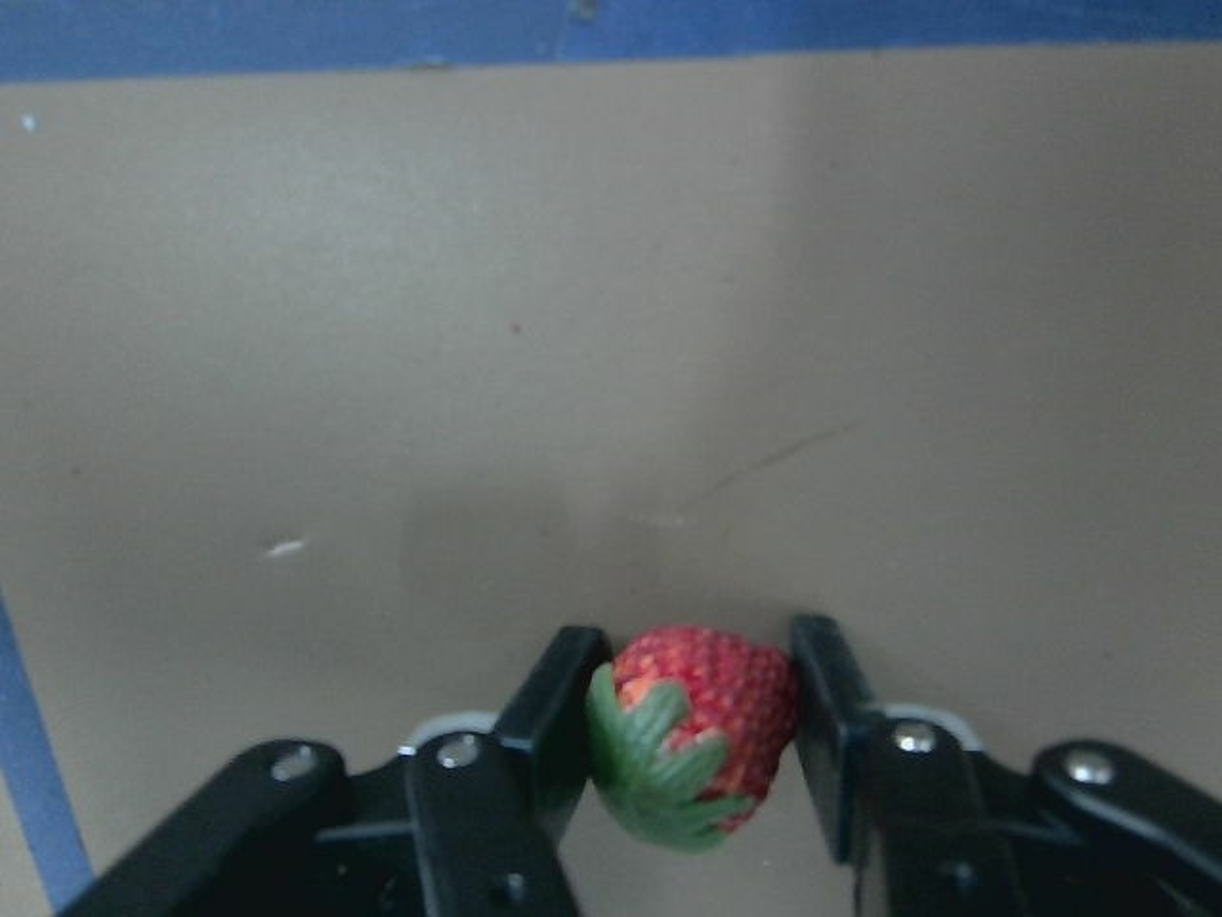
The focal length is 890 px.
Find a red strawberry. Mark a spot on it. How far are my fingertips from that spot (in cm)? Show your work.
Where the fingertips would meet: at (690, 672), depth ≈ 15.9 cm
Red strawberry: at (694, 707), depth ≈ 12.8 cm
Ahead = object depth − fingertip depth = 12.8 − 15.9 = -3.1 cm
Right of the fingertips ≈ -0.2 cm
Down from the fingertips ≈ -0.2 cm
Straight-line distance = √(ahead² + right² + down²) = √((-3.1)² + (-0.2)² + (-0.2)²) = 3.1 cm
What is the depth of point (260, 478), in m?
0.134
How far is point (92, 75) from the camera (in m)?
0.113
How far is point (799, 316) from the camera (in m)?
0.129
